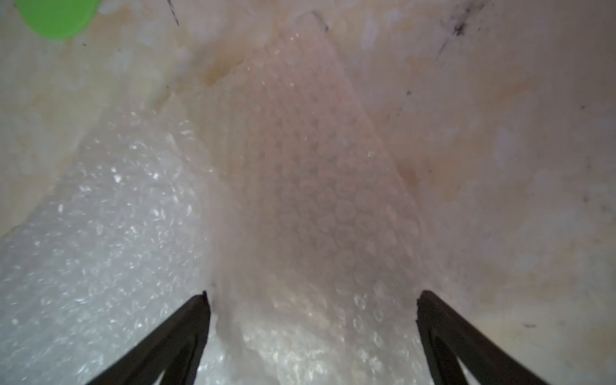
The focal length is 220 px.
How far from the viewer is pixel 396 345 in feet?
0.35

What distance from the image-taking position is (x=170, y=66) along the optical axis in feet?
0.40

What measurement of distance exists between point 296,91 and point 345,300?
0.337ft

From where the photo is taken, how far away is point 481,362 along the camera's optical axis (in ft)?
0.20

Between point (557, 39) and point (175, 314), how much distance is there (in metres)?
0.19

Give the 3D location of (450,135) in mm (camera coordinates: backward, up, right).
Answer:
(-102, 24, 66)

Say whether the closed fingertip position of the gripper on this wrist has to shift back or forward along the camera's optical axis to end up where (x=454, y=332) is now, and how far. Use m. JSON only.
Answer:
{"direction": "back", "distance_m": 0.023}

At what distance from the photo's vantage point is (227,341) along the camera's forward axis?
11.6 cm

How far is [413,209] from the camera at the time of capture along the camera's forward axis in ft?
0.35

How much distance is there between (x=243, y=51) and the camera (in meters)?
0.11

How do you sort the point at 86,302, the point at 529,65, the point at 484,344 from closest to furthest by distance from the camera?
the point at 484,344, the point at 529,65, the point at 86,302

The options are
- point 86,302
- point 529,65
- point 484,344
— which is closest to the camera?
point 484,344

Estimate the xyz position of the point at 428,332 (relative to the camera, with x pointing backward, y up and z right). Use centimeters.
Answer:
(-8.8, -5.5, 4.8)

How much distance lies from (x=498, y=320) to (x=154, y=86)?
0.21 metres

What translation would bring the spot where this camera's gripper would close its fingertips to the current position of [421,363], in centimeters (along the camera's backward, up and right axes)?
(-1.0, -2.9, 5.4)

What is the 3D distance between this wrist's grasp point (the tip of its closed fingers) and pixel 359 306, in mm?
29

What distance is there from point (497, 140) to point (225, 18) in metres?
0.15

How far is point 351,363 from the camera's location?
0.11m

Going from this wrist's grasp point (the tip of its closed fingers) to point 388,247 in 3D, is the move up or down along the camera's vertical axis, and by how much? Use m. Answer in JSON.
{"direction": "up", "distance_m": 0.024}

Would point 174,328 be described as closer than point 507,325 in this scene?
Yes

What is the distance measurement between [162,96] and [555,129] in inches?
7.73

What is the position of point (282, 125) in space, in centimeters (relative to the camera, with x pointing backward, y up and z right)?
(-11.0, 3.1, -1.4)

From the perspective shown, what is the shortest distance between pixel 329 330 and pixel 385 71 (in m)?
0.12

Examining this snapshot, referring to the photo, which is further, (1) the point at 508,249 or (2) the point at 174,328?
(1) the point at 508,249

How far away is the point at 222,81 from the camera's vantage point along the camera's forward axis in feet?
0.38

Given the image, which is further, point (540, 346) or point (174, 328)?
point (540, 346)

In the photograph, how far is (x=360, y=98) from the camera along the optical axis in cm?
10.7
